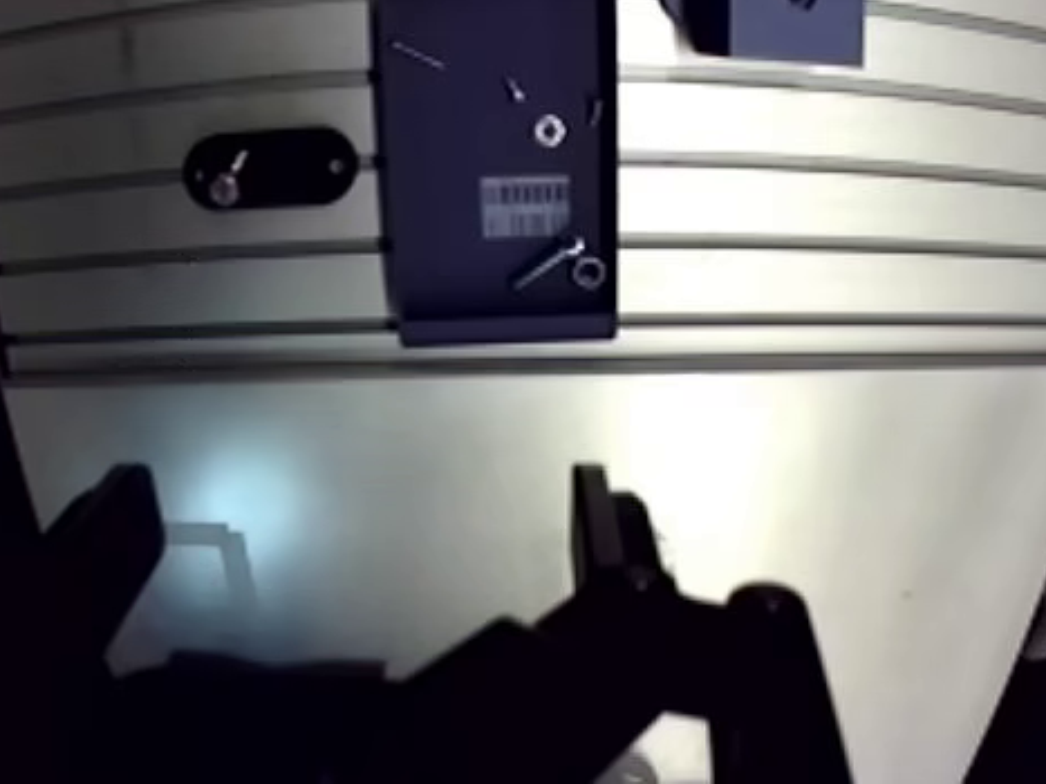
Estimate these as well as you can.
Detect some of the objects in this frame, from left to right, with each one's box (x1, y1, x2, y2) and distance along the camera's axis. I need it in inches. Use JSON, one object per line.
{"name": "black oval plate", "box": [181, 128, 358, 211], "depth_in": 18.4}
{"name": "small metal screw", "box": [208, 150, 249, 208], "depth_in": 17.1}
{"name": "small metal screw", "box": [533, 114, 567, 148], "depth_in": 18.4}
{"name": "silver bolt", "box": [571, 255, 607, 291], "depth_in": 19.6}

